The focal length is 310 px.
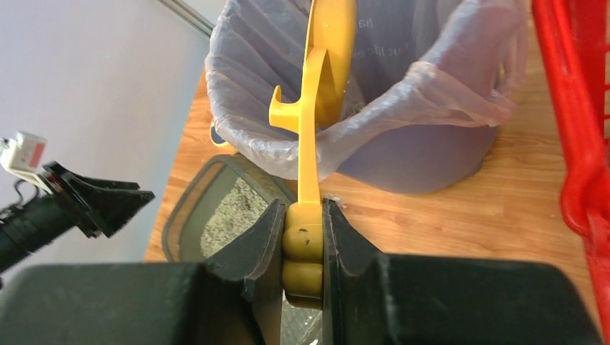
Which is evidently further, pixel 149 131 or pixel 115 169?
pixel 149 131

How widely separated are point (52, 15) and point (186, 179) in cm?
44.7

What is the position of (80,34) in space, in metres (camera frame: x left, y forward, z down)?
(0.505, 0.695, -0.311)

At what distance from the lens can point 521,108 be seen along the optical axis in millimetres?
371

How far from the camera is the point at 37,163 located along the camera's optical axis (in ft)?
1.195

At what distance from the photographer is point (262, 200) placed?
57.9 centimetres

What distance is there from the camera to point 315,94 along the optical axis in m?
0.178

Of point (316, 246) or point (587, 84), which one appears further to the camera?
point (587, 84)

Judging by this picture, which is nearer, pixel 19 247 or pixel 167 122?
pixel 19 247

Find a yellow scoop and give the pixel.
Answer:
[317, 107]

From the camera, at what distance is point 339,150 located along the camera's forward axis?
188 millimetres

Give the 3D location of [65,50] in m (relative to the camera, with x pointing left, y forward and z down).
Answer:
(0.524, 0.676, -0.266)

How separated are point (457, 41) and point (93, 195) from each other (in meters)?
0.440

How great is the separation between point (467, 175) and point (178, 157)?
0.695 metres

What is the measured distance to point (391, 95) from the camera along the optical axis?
167mm

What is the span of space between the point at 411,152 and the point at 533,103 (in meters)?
0.234

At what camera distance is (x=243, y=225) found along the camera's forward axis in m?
0.593

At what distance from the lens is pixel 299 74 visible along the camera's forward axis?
1.174 ft
